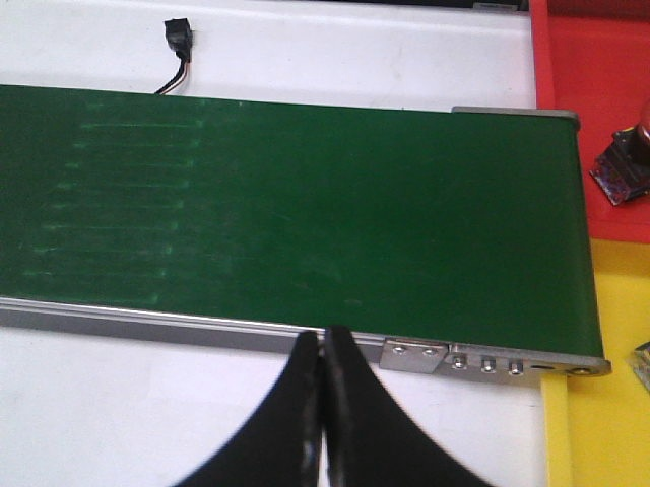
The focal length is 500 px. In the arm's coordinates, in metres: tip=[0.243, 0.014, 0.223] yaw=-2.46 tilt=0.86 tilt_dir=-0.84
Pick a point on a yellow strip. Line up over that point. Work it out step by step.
Yellow strip: at (554, 385)
Going straight down, the gripper lands at: (352, 439)
Offset right in the image ≈ 0.114 m
Offset up in the image ≈ 0.031 m
Image right, in the arm's axes = (cos(yaw), sin(yaw)) = (cos(-2.46), sin(-2.46)) = (-0.777, -0.630)
Image up, in the arm's axes = (-sin(yaw), cos(yaw)) = (0.630, -0.777)
Move = offset right · image right + offset up · image up = 0.114 · (-0.777, -0.630) + 0.031 · (0.630, -0.777) = (-0.069, -0.096) m
New position = tip + move = (0.243, 0.014) + (-0.069, -0.096) = (0.174, -0.082) m
Distance to move = √((-0.069)² + (-0.096)²) = 0.118 m
Lined up before moving (within 0.02 m)? 0.118 ≥ 0.02, so no
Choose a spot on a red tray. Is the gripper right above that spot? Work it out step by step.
Red tray: at (592, 45)
Going straight down, the gripper lands at: (352, 439)
Offset right in the image ≈ 0.215 m
Offset up in the image ≈ 0.314 m
Image right, in the arm's axes = (cos(yaw), sin(yaw)) = (cos(-2.46), sin(-2.46)) = (-0.777, -0.630)
Image up, in the arm's axes = (-sin(yaw), cos(yaw)) = (0.630, -0.777)
Move = offset right · image right + offset up · image up = 0.215 · (-0.777, -0.630) + 0.314 · (0.630, -0.777) = (0.031, -0.379) m
New position = tip + move = (0.243, 0.014) + (0.031, -0.379) = (0.274, -0.365) m
Distance to move = √(0.031² + (-0.379)²) = 0.380 m
Lined up (within 0.02 m)? 0.380 ≥ 0.02, so no
